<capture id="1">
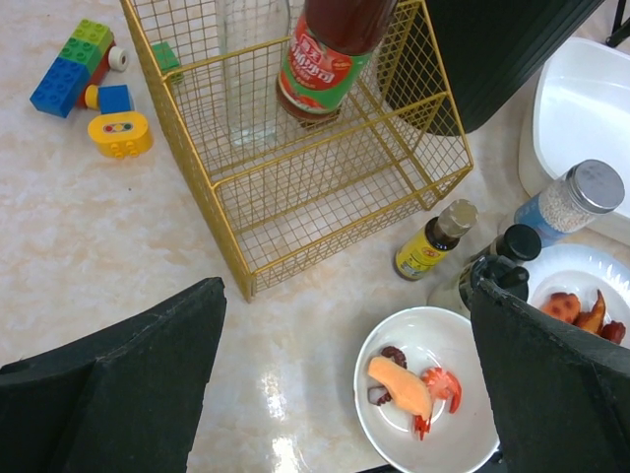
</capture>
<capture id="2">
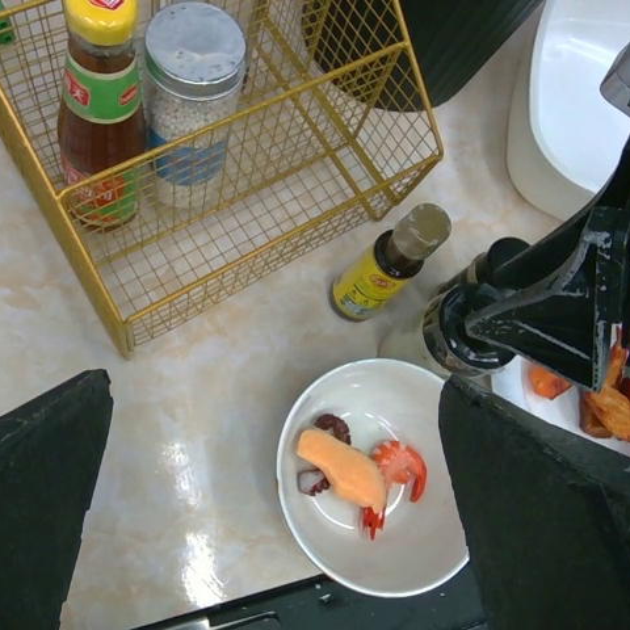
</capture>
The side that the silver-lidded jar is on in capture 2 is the left.
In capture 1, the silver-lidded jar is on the right.
